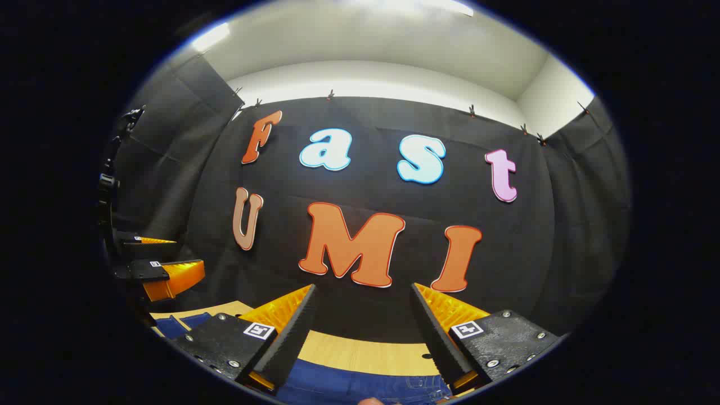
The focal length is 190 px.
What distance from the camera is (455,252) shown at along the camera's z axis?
0.588 metres

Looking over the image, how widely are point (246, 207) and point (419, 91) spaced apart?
1.141 metres

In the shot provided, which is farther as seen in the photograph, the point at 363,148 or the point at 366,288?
the point at 363,148

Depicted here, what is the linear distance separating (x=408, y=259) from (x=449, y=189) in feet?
1.101

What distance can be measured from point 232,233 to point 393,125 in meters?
0.975

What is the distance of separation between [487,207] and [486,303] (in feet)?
1.589

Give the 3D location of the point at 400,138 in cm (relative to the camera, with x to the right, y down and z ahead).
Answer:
(16.0, -32.8, 69.3)

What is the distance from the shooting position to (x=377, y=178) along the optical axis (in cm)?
66.7

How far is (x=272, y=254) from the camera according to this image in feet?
2.184

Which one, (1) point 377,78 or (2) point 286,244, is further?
(1) point 377,78

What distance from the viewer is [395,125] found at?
0.708 m

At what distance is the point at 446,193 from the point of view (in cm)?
62.7

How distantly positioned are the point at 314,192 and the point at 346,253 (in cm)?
29.2

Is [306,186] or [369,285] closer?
[369,285]

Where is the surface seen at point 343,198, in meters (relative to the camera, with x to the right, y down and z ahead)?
(-0.068, -0.037, 0.665)

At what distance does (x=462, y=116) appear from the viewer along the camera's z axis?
2.248 feet

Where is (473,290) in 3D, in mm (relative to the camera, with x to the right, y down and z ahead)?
(455, 388, 558)

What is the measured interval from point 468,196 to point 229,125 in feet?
4.423

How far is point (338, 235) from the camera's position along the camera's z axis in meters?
0.633

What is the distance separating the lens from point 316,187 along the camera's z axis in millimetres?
688

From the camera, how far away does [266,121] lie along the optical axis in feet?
2.586
